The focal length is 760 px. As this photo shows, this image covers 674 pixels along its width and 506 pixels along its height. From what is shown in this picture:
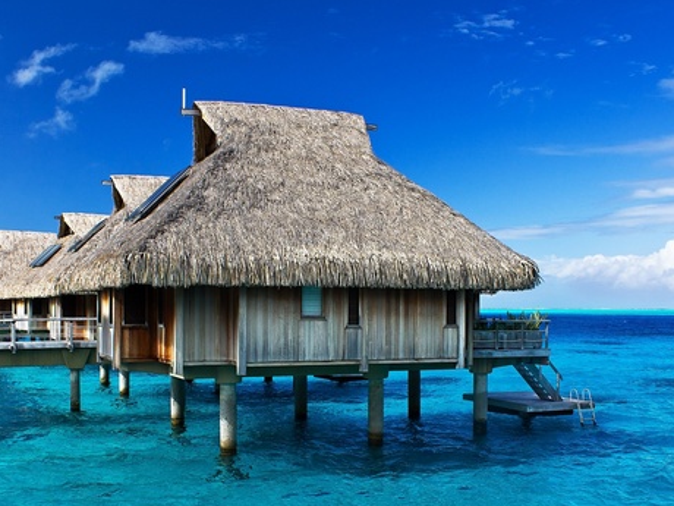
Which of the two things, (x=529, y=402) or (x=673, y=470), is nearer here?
(x=673, y=470)

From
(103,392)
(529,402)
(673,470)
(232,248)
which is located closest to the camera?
(232,248)

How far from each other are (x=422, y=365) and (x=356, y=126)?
7.51m

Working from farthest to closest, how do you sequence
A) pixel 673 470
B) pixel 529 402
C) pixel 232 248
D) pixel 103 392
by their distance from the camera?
pixel 103 392 → pixel 529 402 → pixel 673 470 → pixel 232 248

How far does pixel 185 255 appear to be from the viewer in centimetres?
1615

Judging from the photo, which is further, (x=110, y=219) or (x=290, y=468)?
(x=110, y=219)

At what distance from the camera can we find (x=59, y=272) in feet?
85.6

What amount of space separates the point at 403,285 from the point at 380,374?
3.01 meters

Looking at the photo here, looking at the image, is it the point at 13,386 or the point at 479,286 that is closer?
the point at 479,286

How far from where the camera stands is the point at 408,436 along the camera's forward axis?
74.8 feet

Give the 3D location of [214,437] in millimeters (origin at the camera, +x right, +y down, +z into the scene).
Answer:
(-3573, 5389, 21911)

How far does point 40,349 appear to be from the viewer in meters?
21.6

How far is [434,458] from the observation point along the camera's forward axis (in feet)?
65.0

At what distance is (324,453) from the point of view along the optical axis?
19972mm

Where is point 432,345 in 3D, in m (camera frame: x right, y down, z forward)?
(2.40, 2.31, 18.96)

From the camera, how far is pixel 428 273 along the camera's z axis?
1770 cm

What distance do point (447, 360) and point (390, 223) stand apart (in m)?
3.77

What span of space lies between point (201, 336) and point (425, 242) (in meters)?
5.80

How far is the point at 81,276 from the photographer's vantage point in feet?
58.7

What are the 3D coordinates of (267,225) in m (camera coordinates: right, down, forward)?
(-1.61, -0.65, 17.52)

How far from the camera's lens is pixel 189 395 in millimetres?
30771

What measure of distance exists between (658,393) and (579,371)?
13.8 metres

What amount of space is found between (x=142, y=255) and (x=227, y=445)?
5698 mm
